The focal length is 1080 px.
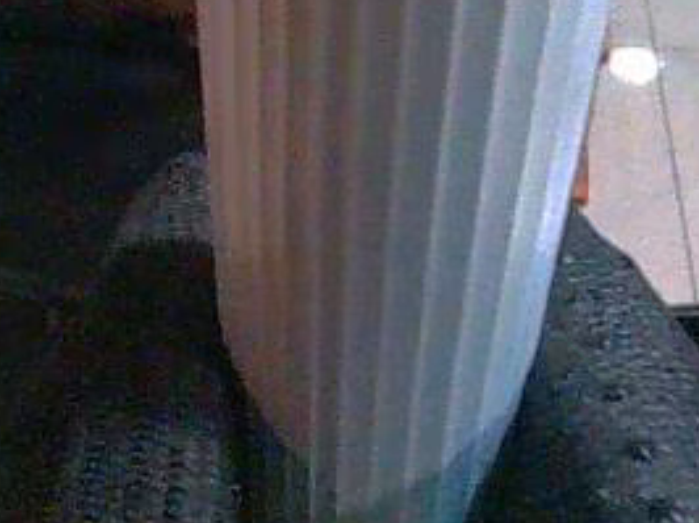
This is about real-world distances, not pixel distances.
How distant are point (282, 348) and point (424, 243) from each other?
1.3 cm

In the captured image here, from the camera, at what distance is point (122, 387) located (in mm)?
68

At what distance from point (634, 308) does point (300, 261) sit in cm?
2.8

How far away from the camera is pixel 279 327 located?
6.5 centimetres

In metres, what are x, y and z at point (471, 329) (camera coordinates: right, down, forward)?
(0.007, 0.004, 0.063)

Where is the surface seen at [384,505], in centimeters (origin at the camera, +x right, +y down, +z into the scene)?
(0.2, 1.5, 7.2)

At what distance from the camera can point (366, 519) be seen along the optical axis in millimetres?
73

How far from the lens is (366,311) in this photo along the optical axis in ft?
0.200

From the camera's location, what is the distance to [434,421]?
0.066m

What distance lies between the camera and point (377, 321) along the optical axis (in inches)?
2.41

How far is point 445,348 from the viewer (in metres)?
0.063

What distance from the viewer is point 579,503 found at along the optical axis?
0.216ft

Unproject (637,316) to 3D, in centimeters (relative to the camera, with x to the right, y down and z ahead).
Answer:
(1.9, 0.4, 7.6)

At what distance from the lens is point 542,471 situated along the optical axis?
70mm
